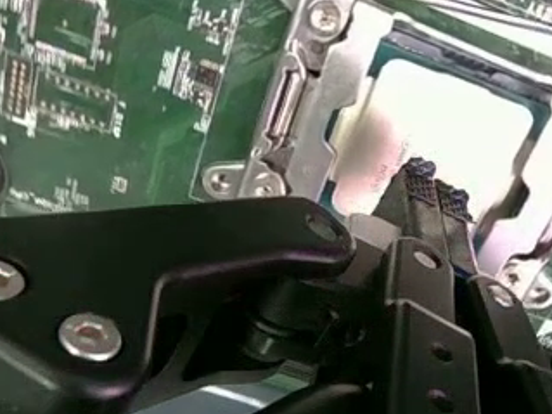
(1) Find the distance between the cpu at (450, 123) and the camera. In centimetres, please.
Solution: 16.1 cm
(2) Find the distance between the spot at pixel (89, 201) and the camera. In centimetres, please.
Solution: 19.6 cm
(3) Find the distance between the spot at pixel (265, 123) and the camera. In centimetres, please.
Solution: 17.2 cm
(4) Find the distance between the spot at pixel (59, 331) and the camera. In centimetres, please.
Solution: 7.3 cm
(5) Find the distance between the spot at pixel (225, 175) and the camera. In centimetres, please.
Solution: 18.8 cm
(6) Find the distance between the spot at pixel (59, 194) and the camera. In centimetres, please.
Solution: 19.7 cm
